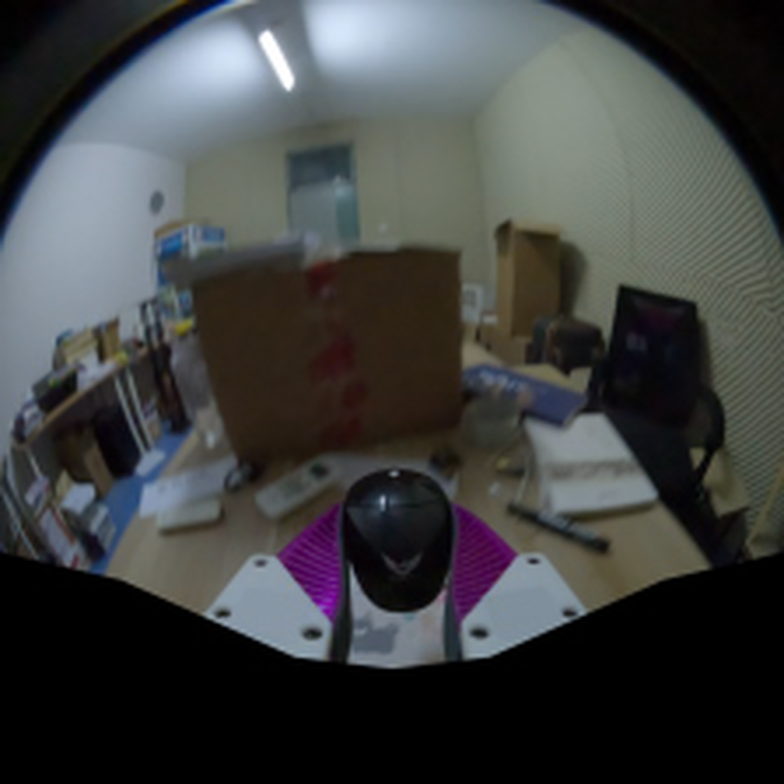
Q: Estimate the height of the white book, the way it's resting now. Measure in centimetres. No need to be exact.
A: 2 cm
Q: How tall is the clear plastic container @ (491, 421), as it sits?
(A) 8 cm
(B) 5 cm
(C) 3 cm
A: (B) 5 cm
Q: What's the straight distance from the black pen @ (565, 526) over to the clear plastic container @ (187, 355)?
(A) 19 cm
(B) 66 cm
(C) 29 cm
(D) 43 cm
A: (B) 66 cm
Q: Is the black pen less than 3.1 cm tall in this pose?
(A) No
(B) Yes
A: (B) Yes
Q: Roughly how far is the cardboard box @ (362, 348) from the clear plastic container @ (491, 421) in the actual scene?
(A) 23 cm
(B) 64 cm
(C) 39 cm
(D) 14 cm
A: (A) 23 cm
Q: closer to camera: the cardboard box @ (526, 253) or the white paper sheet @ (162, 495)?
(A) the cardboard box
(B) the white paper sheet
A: (B) the white paper sheet
